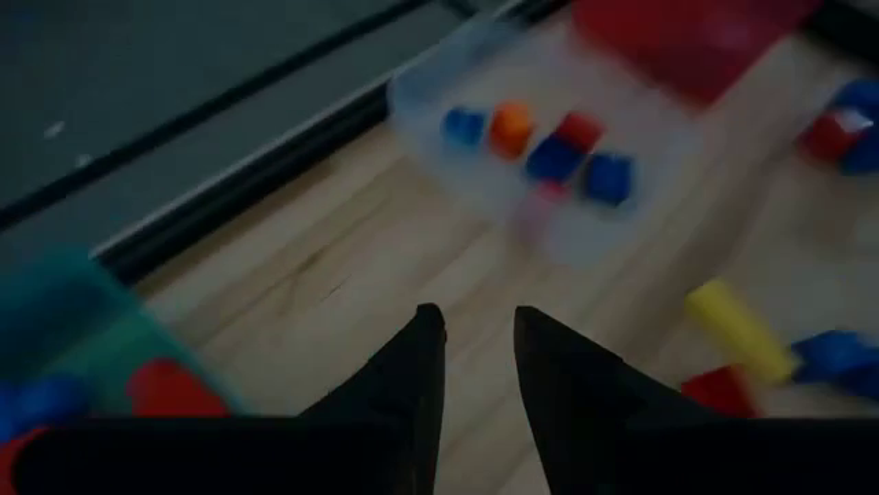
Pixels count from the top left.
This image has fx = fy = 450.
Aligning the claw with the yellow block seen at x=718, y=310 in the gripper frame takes 17.6 centimetres to the right and 8.4 centimetres down.
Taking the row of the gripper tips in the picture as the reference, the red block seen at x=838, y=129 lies above it.
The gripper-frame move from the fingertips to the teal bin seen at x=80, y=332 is 23.0 centimetres to the left, 8.1 centimetres down and 13.6 centimetres forward.
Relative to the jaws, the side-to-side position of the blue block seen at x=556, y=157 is 7.6 centimetres to the right.
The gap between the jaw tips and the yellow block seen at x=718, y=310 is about 26.0 centimetres.
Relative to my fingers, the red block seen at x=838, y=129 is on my right.
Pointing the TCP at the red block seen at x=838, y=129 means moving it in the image up.
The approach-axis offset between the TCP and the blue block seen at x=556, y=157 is 24.6 centimetres.
